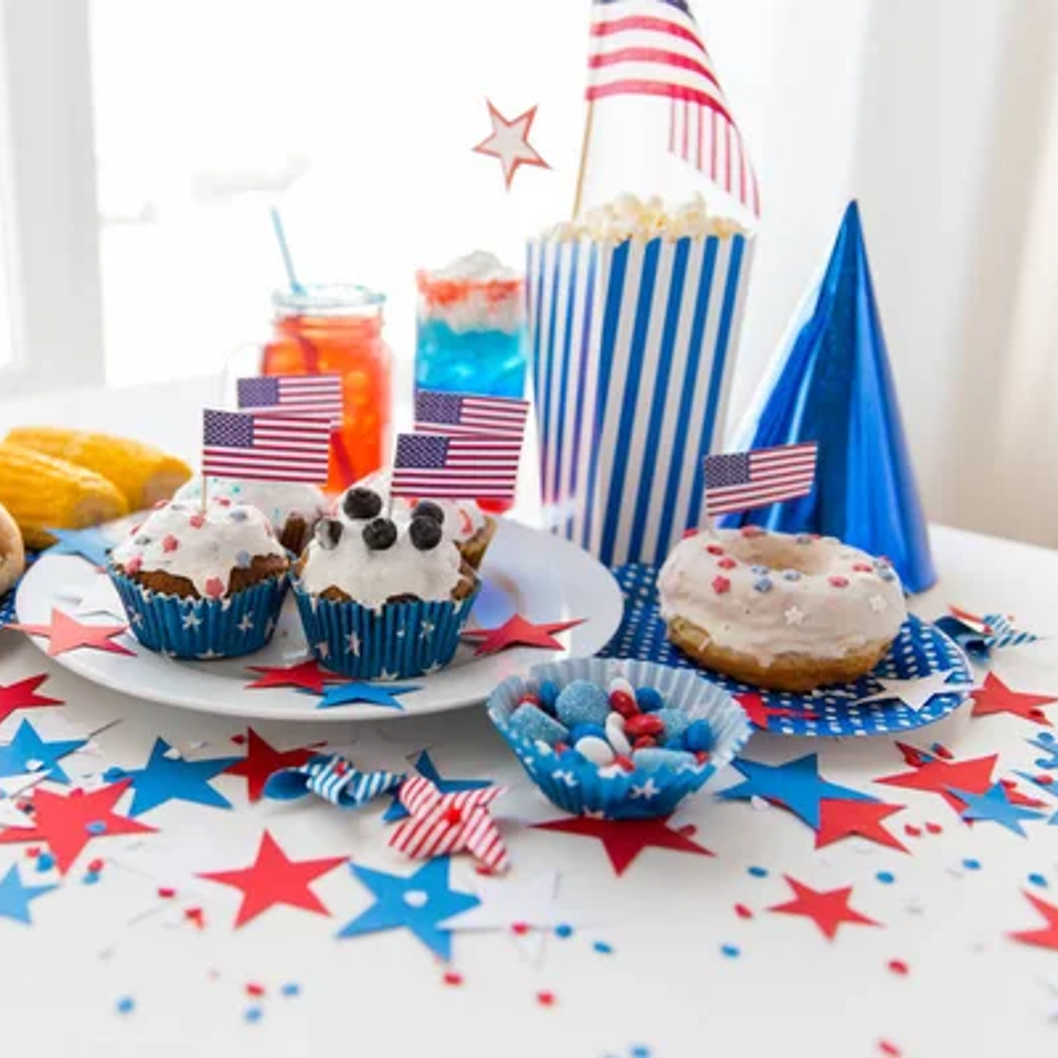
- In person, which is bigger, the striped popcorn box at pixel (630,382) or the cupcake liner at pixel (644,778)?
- the striped popcorn box
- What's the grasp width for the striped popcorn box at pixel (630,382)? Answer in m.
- 0.092 metres
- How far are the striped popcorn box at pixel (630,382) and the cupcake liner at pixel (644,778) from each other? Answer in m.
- 0.262 metres
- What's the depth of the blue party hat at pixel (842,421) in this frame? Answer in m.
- 0.705 metres
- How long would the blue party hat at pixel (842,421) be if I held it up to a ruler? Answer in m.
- 0.182 metres
